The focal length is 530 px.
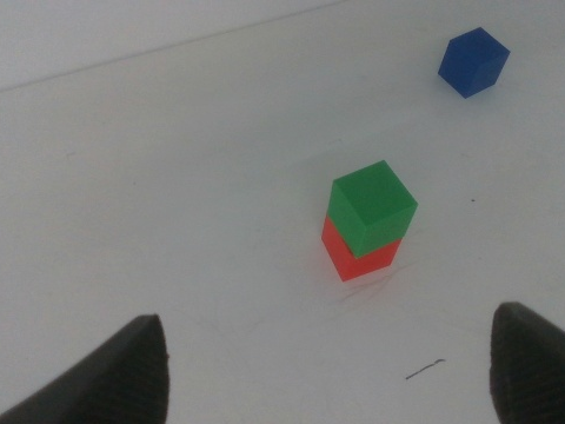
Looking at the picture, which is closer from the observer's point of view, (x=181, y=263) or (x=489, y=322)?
(x=489, y=322)

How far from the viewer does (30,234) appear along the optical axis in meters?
0.520

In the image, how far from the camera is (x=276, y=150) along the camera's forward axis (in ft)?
1.900

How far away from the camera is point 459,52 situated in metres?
0.596

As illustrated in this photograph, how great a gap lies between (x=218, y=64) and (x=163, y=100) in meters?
0.086

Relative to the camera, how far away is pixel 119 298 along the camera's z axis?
48.2cm

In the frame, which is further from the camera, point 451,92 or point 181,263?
point 451,92

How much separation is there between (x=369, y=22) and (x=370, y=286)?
15.16 inches

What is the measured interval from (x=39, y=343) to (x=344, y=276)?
263 mm

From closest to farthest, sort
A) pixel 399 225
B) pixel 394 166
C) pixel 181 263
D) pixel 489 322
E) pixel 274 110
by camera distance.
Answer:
pixel 399 225 → pixel 489 322 → pixel 181 263 → pixel 394 166 → pixel 274 110

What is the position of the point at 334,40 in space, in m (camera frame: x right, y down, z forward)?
(0.067, -0.219, 0.680)

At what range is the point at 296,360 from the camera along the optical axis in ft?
1.472

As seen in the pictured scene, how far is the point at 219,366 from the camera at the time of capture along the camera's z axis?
447 millimetres

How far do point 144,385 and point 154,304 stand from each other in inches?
15.18

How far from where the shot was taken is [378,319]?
1.535 ft

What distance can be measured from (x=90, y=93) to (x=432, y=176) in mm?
394

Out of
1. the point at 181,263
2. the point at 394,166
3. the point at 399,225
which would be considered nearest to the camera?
the point at 399,225

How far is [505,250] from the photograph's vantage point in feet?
1.658

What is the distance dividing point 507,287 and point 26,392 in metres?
0.420

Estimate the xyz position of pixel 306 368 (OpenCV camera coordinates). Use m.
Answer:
(0.020, 0.131, 0.445)

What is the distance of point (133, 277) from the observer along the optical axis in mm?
494

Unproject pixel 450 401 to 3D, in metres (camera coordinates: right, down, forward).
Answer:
(0.137, 0.155, 0.428)

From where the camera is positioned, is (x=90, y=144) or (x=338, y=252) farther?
(x=90, y=144)
